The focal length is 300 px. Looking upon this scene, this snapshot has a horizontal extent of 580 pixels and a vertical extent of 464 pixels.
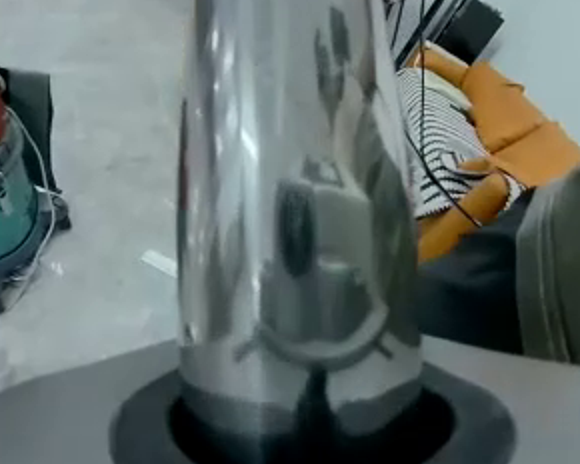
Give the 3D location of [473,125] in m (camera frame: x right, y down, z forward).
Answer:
(1.042, -0.578, 1.479)

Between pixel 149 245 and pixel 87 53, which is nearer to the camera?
pixel 149 245

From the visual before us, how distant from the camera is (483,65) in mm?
1652

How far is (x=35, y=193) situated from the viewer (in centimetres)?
64.2

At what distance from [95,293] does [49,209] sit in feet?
0.813

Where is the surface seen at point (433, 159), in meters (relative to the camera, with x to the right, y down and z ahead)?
(0.577, -0.282, 1.121)

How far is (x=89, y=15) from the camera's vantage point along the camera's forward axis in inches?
55.49

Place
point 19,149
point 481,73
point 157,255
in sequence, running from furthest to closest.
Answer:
point 481,73 → point 157,255 → point 19,149

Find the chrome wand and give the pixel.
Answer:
(291, 127)

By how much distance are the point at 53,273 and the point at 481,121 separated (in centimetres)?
196.5

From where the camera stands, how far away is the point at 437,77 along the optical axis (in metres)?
1.667

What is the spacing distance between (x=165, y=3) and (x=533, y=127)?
2.625 m

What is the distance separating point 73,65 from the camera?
1.120 m

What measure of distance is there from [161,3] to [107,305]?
2.304 meters

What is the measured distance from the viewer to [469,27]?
1697 mm

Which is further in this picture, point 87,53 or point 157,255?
point 87,53

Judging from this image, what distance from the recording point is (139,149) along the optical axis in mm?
1017

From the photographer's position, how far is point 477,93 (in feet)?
5.121
